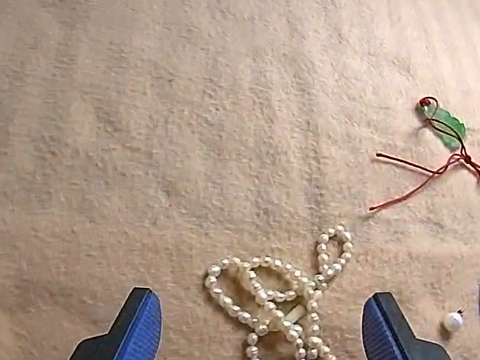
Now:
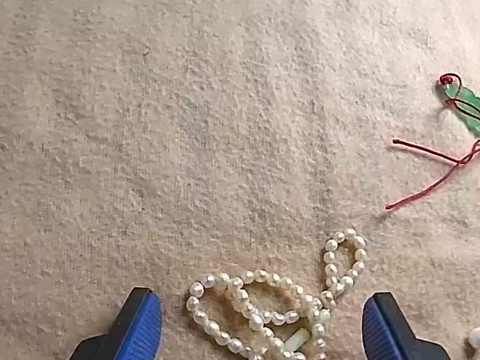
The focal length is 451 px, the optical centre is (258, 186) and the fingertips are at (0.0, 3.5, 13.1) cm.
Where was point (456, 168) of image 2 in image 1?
[432, 178]
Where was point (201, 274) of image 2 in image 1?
[217, 258]
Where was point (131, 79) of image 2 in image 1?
[159, 100]
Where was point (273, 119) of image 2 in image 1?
[275, 135]
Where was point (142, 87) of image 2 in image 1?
[168, 107]
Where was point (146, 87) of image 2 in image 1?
[172, 108]
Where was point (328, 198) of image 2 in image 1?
[321, 200]
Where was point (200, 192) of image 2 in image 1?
[216, 193]
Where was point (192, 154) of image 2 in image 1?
[209, 162]
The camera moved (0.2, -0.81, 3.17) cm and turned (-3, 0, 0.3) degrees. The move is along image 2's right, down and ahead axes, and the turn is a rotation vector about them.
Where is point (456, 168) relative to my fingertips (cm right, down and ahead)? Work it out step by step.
In image 1: (432, 178)
Lens distortion: too large to triangulate
Depth ~ 17.5 cm
Right of the camera ~ 8.3 cm
Down from the camera ~ -0.7 cm
Offset = (right, down, depth) - fingertips = (8.3, -0.7, 17.5) - (0.0, 3.5, 13.1) = (8.3, -4.2, 4.4) cm
If I closed now, would that point be between the fingertips? no
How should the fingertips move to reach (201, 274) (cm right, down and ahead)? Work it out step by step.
In image 1: (217, 258)
Lens distortion: small
With the camera's turn undone = (217, 258) rotated by (3, 0, -0.3) degrees = (218, 234)
Parallax in y = 234 - 274 = -40 px
Pixels from centre = 234 - 186 = 48 px
Depth = (focal length * move down - pixels from centre * move ahead) / parallax = (451 * (-0.81) - 48 * 3.17) / (-40) = (-365.31 - 152.16) / (-40) = -517.47 / (-40) = 12.9 cm
Right of the camera = (x - centre x) * depth / focal length = (201 - 258) * 12.9 / 451 = -1.6 cm
Down from the camera = (y - centre y) * depth / focal length = (274 - 186) * 12.9 / 451 = 2.5 cm
Offset = (right, down, depth) - fingertips = (-1.6, 2.5, 12.9) - (0.0, 3.5, 13.1) = (-1.6, -1.0, -0.2) cm
If I closed now, would that point be between the fingertips? yes
